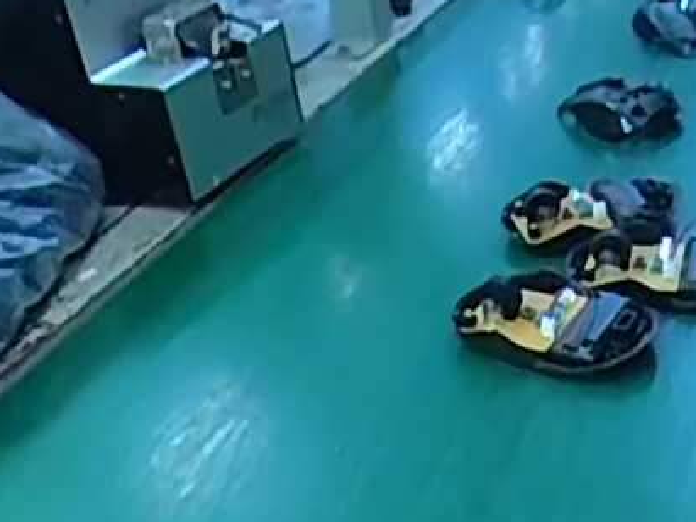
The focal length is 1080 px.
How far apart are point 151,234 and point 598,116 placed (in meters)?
0.296

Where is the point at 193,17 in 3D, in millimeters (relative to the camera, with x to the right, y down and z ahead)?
(-95, -152, 692)

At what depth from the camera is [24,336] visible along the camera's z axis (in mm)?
581

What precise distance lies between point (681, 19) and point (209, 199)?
404mm

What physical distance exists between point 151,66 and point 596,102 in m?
0.287

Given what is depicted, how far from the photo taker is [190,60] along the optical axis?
0.695 metres

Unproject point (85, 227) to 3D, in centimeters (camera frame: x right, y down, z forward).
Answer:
(-14.9, -1.9, 64.2)

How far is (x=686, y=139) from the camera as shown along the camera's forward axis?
0.646 m

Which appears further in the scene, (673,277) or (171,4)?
(171,4)

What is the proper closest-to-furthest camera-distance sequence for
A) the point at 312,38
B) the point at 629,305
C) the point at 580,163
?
the point at 629,305, the point at 580,163, the point at 312,38

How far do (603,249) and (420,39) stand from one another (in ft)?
1.851

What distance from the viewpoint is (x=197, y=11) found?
69.5cm

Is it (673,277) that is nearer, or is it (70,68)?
(673,277)

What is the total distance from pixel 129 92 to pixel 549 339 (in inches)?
12.26

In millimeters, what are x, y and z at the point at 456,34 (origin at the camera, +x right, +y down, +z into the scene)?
(119, -248, 1183)

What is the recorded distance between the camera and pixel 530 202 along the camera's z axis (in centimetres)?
58.3

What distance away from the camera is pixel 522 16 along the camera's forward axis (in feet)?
3.646

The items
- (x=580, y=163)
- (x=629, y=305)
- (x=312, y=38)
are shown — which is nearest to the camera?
(x=629, y=305)

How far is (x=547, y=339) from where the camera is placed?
1.592 ft

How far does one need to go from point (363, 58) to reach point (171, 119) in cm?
31.1

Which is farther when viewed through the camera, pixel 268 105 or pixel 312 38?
pixel 312 38

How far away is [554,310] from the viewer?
501 millimetres

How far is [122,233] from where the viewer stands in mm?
680
